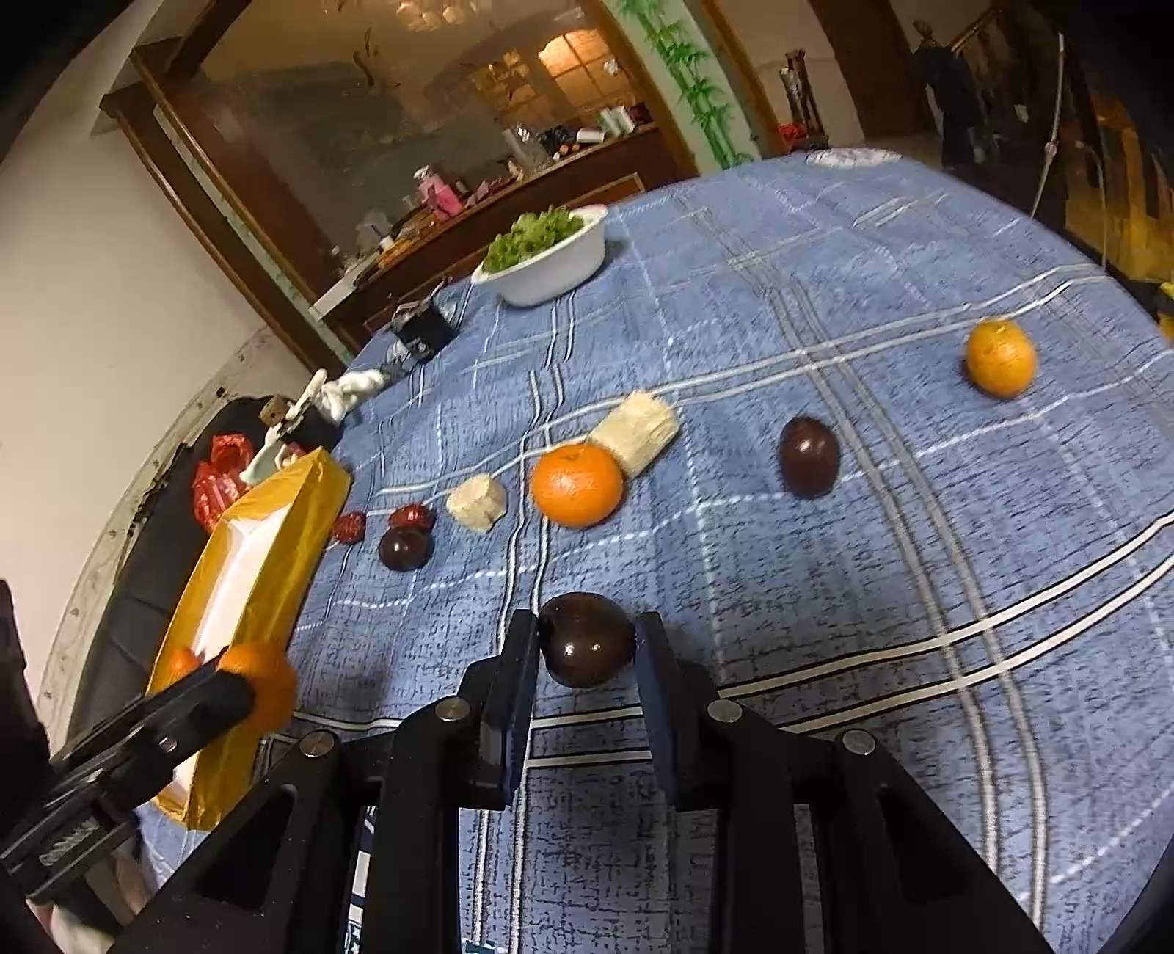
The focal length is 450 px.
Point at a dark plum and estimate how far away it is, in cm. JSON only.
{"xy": [588, 639], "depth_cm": 11.2}
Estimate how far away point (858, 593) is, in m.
0.12
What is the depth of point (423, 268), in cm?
111.4
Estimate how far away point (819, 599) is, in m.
0.12
